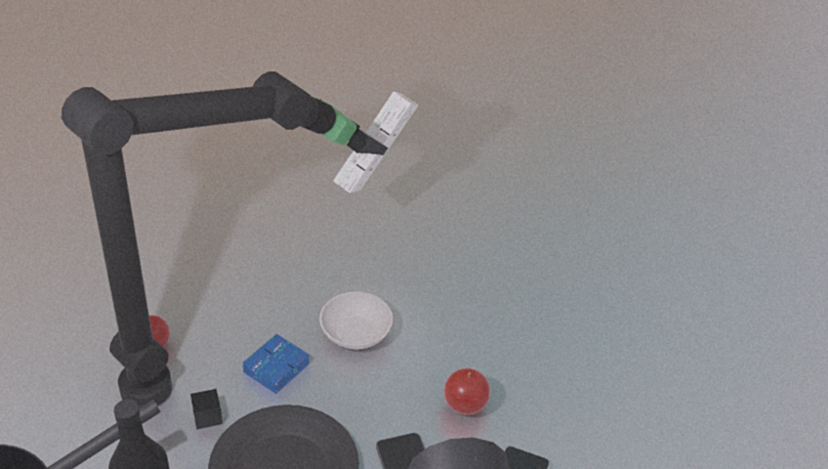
Question: What's the range from the camera to the cube at 206,408?
Answer: It's roughly 1.64 m from the lens.

Question: Compute the depth of the spot at 1,451 in camera coordinates.
Answer: 1.49 m from the camera.

Question: Which of these is closer to the viewer: the spot at 211,158 or the bowl at 355,319?
Answer: It's the bowl at 355,319.

